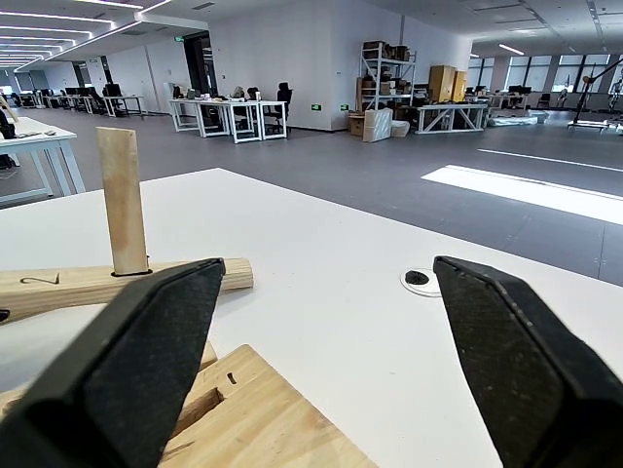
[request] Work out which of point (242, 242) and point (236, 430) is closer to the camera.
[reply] Point (236, 430)
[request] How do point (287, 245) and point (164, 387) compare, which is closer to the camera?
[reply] Point (164, 387)
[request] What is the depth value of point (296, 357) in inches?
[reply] 9.6 inches
